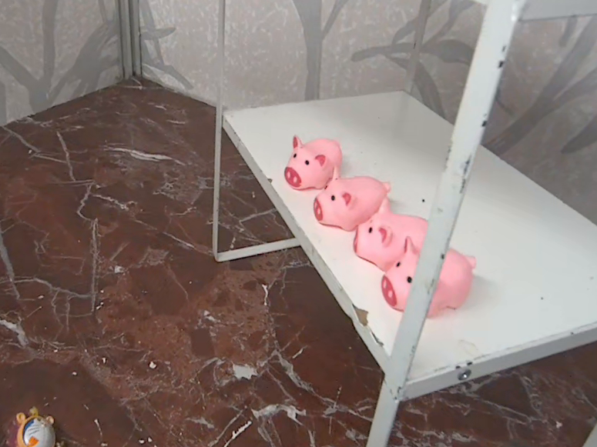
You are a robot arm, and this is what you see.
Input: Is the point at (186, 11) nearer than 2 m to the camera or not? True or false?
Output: True.
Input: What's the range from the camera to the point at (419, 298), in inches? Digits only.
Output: 9.2
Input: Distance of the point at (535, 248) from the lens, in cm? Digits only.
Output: 35.8
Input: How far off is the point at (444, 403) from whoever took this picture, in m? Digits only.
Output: 0.464
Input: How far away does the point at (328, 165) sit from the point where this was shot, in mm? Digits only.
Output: 373
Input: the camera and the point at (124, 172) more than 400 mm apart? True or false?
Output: True.
